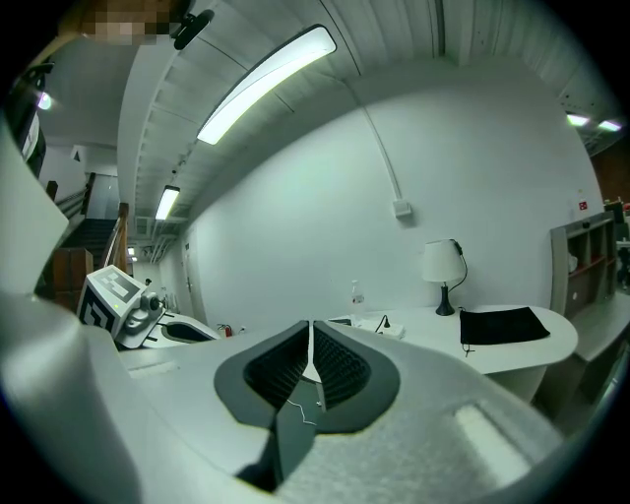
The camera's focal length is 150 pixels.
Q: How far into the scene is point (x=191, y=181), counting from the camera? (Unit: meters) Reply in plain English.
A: The depth is 1.866 m.
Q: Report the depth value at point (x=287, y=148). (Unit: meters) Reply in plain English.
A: Roughly 1.163 m.
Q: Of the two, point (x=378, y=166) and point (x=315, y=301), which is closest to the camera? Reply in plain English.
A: point (x=378, y=166)
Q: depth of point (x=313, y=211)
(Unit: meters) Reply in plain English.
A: Roughly 1.050 m.
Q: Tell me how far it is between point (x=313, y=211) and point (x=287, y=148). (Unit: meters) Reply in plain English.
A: I'd say 0.676 m.
